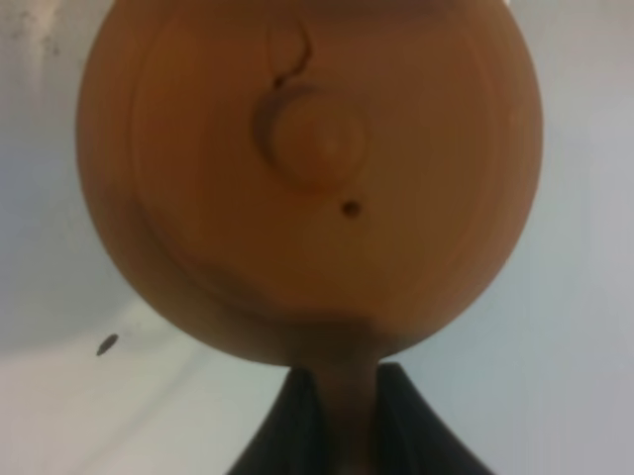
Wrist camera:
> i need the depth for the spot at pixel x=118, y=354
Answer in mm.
247mm
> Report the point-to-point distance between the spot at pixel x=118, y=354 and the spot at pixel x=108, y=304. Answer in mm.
29mm
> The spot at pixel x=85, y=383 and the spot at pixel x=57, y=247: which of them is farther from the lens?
the spot at pixel x=85, y=383
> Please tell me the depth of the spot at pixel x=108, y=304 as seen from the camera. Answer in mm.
228mm
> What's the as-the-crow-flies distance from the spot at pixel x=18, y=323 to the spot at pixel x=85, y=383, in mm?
50mm
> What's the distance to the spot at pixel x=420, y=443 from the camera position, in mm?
86mm
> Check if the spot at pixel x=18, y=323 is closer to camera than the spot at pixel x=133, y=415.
yes
